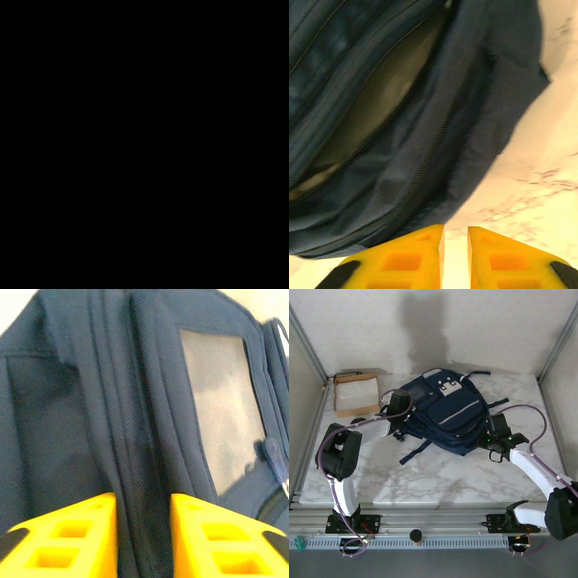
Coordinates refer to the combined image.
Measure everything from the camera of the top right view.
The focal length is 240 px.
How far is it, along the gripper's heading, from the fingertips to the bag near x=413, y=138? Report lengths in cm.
The bag near x=413, y=138: 4.2 cm.
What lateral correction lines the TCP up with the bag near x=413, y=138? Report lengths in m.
It's 0.022 m to the left.
